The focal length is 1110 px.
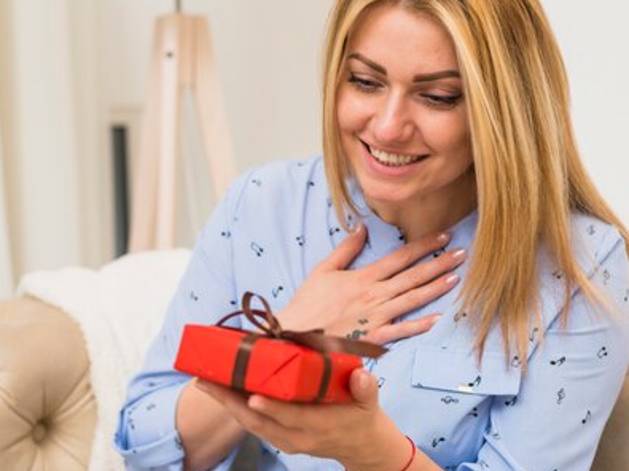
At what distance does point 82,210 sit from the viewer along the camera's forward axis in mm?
2241

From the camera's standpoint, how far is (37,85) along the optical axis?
2114 mm

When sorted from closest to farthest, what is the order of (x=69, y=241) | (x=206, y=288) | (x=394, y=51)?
(x=394, y=51) → (x=206, y=288) → (x=69, y=241)

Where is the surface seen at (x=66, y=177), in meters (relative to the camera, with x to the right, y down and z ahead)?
(-0.48, -0.11, 2.16)

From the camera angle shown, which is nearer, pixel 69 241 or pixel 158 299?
pixel 158 299

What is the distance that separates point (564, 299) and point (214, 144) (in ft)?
2.90

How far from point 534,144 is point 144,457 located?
1.72 ft

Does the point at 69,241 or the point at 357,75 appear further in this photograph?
the point at 69,241

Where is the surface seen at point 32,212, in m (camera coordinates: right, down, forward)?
(-0.54, -0.04, 2.15)

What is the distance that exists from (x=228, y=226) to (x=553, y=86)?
40 centimetres

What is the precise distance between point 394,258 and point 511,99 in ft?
0.77

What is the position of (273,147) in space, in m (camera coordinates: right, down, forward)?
(-0.09, -0.19, 2.32)

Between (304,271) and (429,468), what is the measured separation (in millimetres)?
365

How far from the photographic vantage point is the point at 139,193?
5.89 feet

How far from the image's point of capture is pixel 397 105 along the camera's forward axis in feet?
3.37

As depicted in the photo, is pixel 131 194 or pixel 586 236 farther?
pixel 131 194

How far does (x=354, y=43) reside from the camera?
1066 millimetres

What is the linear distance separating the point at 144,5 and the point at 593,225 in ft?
4.94

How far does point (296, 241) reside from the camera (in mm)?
1243

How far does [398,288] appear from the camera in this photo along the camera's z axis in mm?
1128

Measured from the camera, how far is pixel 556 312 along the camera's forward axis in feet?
3.45

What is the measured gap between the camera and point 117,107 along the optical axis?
241cm

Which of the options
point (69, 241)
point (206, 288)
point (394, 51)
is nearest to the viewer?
point (394, 51)
